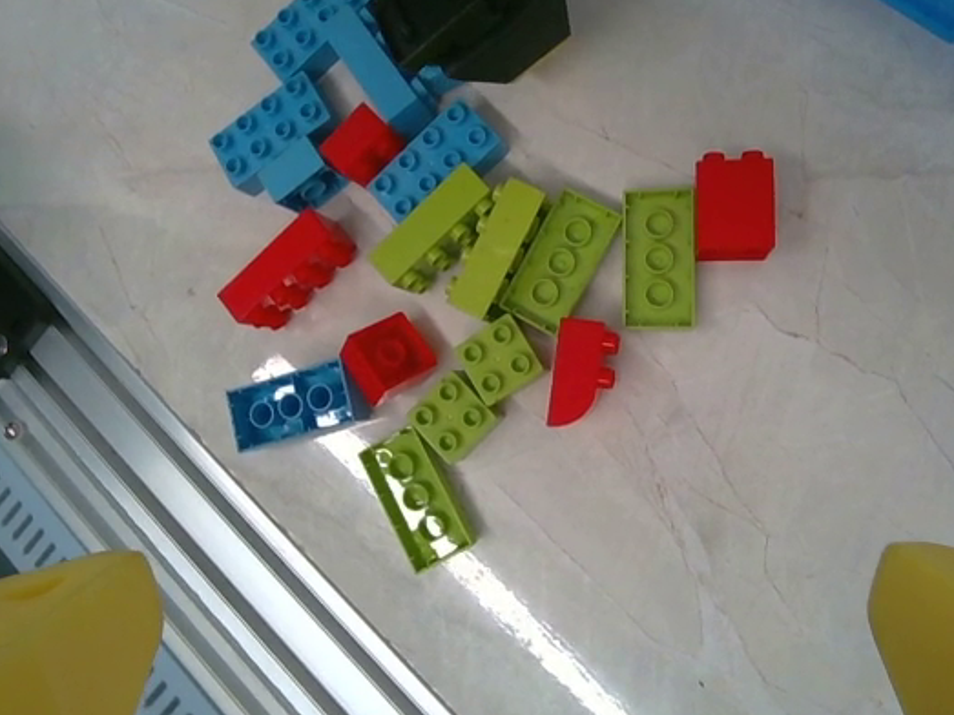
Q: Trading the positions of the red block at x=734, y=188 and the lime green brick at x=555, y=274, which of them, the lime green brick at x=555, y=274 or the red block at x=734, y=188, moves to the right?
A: the lime green brick
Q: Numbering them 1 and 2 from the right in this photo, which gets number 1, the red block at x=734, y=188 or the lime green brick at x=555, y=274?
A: the red block
